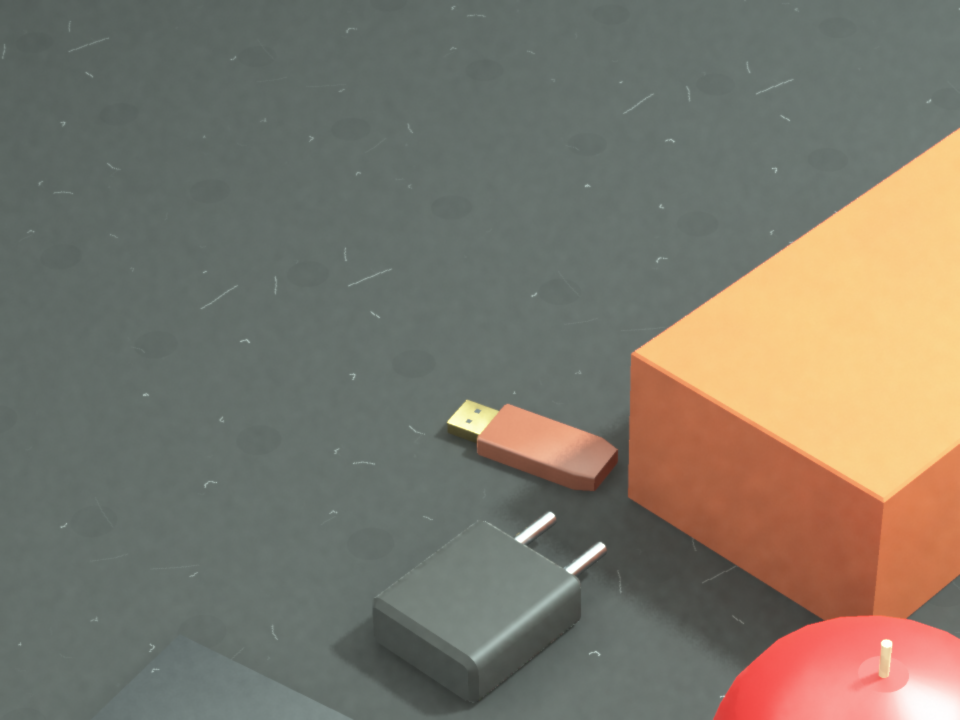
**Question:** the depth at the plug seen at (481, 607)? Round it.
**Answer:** 78 centimeters.

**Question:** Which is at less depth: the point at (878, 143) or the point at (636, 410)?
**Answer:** The point at (636, 410).

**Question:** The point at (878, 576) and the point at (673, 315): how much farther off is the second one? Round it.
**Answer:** 13 centimeters.

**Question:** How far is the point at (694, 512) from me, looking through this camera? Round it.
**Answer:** 81 centimeters.

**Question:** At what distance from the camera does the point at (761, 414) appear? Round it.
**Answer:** 78 centimeters.

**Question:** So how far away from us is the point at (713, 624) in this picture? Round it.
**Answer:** 80 centimeters.

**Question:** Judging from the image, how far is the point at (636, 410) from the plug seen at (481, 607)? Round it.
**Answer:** 8 centimeters.

